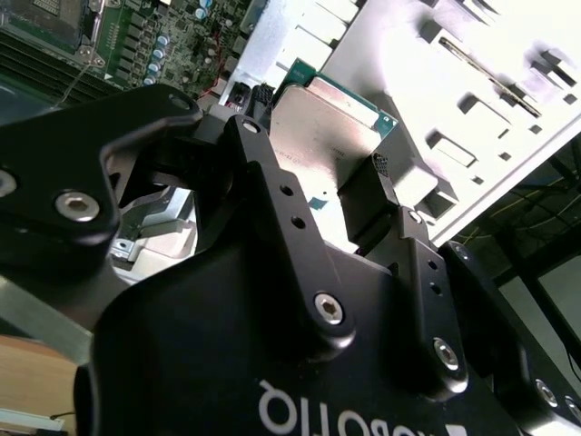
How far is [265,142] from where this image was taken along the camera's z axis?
0.110 metres

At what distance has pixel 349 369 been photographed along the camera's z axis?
2.77 inches

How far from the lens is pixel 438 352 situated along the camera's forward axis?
2.96 inches

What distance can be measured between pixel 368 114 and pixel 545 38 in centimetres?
28.9

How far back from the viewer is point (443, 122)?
0.377m

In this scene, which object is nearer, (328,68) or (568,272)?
(328,68)

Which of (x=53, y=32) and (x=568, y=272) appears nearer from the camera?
(x=53, y=32)

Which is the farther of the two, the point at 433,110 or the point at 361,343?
the point at 433,110

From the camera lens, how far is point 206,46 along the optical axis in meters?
0.314

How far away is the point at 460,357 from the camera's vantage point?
0.255 ft

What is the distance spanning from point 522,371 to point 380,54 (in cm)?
30.3

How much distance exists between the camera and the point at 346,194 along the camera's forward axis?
0.165 m

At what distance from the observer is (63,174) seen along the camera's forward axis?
0.066 meters

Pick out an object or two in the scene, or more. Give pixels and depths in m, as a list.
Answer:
- cpu [331,119]: 0.147 m

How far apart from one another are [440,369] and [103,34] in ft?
1.163

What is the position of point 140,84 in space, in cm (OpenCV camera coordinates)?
(-13.8, -12.4, 33.4)

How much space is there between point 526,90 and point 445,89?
0.266ft

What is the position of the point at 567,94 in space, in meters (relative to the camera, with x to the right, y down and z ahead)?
(0.287, -0.126, 0.365)
